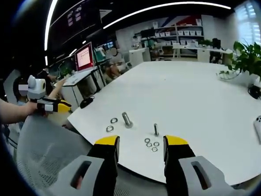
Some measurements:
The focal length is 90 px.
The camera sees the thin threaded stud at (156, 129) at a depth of 27.6 cm.
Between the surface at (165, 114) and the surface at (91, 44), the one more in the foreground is the surface at (165, 114).
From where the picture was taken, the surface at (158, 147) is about 25.4 cm away.
